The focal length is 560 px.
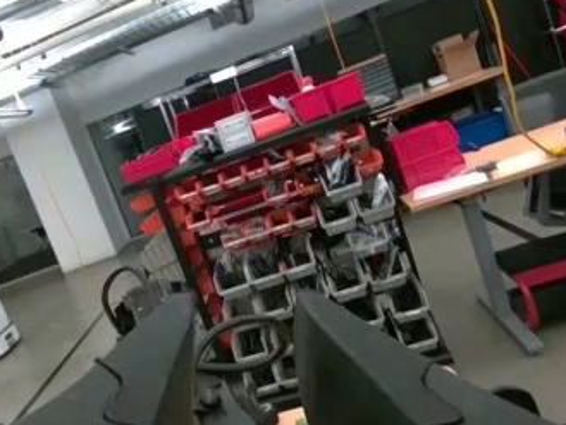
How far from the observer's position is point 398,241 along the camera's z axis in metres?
2.447

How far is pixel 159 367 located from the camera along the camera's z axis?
0.071 meters

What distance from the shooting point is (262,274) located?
2.354 metres

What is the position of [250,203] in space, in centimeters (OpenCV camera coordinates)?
(-15.1, -3.7, 243.2)

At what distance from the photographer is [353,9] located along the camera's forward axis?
16.772 feet

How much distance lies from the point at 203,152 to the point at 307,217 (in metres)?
0.524

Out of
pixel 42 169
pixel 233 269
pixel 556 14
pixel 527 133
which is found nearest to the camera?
pixel 233 269

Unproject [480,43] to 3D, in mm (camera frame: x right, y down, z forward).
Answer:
(1598, -1392, 4922)

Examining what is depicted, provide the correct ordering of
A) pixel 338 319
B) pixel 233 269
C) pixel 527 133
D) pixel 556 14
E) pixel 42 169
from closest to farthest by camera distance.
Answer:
pixel 338 319 → pixel 233 269 → pixel 527 133 → pixel 556 14 → pixel 42 169

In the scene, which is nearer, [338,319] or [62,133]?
[338,319]

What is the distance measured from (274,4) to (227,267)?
140.27 inches

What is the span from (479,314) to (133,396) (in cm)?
308.8

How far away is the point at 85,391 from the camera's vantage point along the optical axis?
0.201ft

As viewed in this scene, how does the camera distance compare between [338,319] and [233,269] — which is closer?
[338,319]

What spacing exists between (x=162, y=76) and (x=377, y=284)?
3750 mm

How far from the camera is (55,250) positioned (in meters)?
5.590

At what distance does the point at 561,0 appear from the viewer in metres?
4.838

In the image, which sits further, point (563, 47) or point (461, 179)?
point (563, 47)

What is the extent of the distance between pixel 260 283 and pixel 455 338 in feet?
3.521

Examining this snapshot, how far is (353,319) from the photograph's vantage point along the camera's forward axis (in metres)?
0.093

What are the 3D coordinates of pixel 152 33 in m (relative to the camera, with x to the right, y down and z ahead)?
(-1.245, -1.699, 5.145)

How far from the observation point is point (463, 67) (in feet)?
16.167

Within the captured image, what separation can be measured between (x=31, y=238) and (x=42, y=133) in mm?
1113
